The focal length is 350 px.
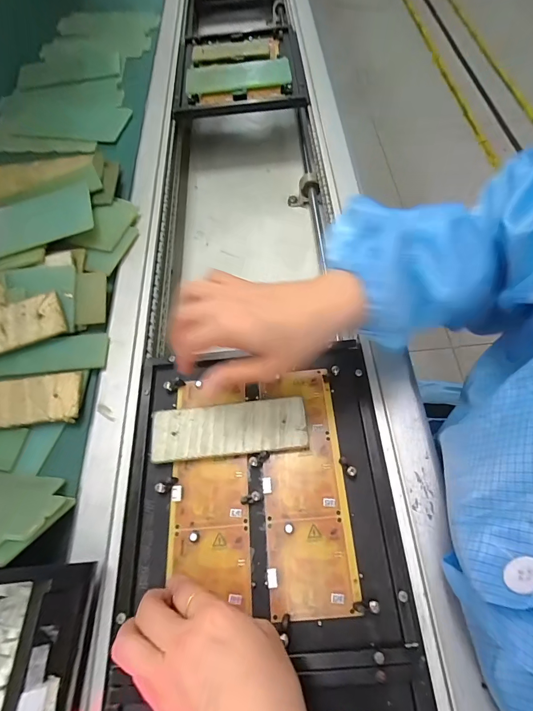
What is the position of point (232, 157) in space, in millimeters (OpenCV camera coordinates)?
(-68, -411, 727)

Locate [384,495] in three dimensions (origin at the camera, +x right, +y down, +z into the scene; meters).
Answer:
(0.107, 0.126, 0.314)

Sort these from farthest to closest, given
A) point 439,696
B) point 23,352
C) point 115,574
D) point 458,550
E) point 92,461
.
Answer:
point 23,352 → point 92,461 → point 115,574 → point 439,696 → point 458,550

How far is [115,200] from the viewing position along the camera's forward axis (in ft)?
1.596

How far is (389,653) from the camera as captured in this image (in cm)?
26.0

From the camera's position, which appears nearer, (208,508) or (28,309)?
(208,508)

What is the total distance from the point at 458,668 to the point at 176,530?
239 mm

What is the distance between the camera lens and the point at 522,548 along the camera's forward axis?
0.606 ft

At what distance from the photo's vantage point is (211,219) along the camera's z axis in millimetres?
627

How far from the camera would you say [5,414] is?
358mm

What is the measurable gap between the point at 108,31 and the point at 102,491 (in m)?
0.863

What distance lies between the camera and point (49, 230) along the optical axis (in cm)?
44.3

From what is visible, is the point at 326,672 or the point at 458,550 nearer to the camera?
the point at 458,550

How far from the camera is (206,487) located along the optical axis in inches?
13.06

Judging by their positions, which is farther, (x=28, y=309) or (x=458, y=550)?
(x=28, y=309)

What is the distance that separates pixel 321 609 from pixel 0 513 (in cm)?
26.9

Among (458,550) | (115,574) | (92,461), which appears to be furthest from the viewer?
(92,461)

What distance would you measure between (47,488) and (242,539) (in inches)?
7.20

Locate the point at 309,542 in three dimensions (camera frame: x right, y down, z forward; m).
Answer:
(0.038, 0.161, 0.304)

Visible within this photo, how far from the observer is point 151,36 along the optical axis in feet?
2.371

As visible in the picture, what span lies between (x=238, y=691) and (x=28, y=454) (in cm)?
27.8

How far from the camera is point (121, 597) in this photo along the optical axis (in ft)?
0.962

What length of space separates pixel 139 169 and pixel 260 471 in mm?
477
